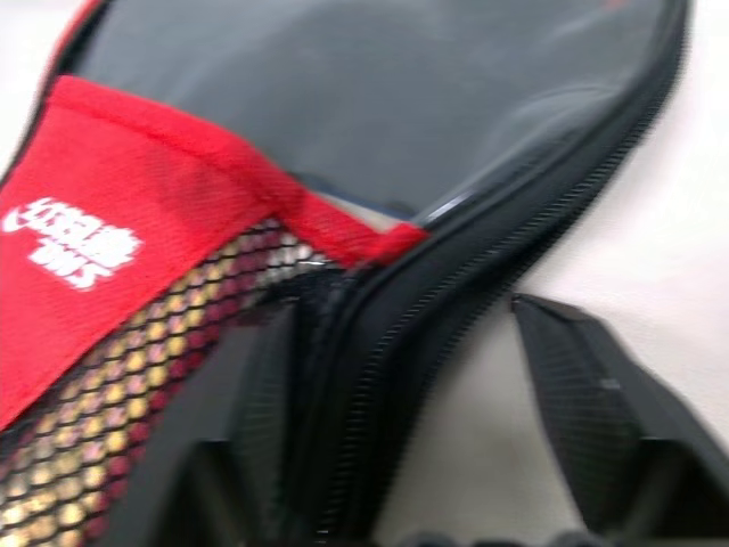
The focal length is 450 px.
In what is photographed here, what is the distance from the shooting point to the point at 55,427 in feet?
0.273

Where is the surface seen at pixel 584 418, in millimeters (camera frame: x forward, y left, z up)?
(73, -37, -24)

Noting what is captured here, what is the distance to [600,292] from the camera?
0.332ft

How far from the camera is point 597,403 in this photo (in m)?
0.070

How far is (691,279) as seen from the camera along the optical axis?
0.101 metres

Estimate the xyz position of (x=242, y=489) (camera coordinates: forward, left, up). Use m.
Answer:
(0.063, 0.017, -0.031)

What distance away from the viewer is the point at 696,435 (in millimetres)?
61

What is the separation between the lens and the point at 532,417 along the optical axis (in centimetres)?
9.2

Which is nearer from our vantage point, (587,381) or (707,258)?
(587,381)

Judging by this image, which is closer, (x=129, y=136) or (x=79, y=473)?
(x=79, y=473)

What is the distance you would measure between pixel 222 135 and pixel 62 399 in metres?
0.067

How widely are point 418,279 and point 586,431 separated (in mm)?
39

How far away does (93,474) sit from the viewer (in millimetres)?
79

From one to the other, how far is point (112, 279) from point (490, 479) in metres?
0.088

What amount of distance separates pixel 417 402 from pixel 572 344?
3.4 cm

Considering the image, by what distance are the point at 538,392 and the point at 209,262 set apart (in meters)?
0.075

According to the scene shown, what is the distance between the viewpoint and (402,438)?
0.091 m

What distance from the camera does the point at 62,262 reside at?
3.90 inches

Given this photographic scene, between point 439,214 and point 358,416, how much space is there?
4.5 centimetres

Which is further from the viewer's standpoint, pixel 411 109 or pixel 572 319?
pixel 411 109

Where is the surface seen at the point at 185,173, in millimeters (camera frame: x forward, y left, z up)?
(106, 42, 24)
